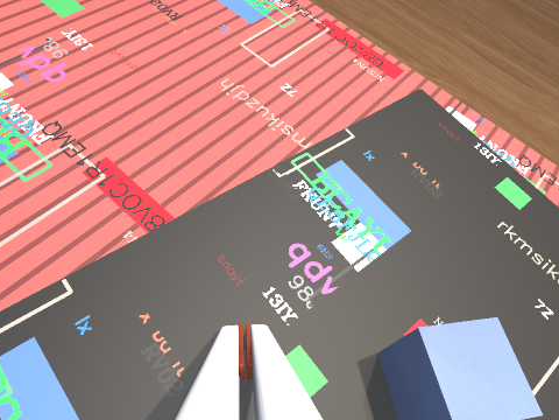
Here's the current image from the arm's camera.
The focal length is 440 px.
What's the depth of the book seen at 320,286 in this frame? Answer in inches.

It's about 6.2 inches away.

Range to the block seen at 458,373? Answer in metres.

I'd say 0.122 metres.

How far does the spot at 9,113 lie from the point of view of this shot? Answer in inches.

8.0 inches or so.

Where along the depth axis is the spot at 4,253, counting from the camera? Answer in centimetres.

It's roughly 16.8 centimetres from the lens.

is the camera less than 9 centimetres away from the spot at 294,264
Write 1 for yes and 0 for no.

0

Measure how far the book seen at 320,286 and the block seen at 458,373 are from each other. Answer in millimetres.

Roughly 51 millimetres in a straight line.

